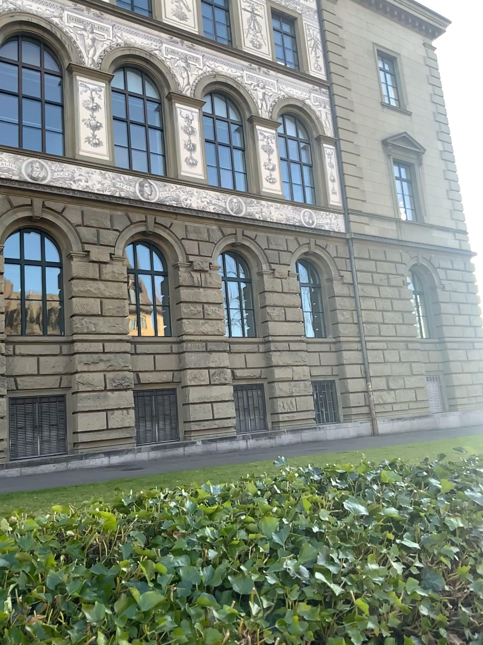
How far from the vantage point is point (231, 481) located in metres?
1.63

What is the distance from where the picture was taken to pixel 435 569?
1418 millimetres

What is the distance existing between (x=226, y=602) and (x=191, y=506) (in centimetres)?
36

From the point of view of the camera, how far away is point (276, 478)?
1705 mm

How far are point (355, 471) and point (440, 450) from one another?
665mm

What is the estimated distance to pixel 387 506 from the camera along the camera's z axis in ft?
5.30

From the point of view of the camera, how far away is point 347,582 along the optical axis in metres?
1.21

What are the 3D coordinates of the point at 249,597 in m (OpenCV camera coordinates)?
(0.02, 0.58, 1.11)

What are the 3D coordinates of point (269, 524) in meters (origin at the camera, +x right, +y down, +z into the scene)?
(0.07, 0.53, 1.36)

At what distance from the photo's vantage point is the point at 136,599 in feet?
3.32

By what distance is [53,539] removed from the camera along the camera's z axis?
3.99ft

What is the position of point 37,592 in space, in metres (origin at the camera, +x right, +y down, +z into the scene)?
(-0.38, 0.52, 1.01)

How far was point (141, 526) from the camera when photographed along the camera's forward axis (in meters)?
1.34

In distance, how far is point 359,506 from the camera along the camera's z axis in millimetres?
1554
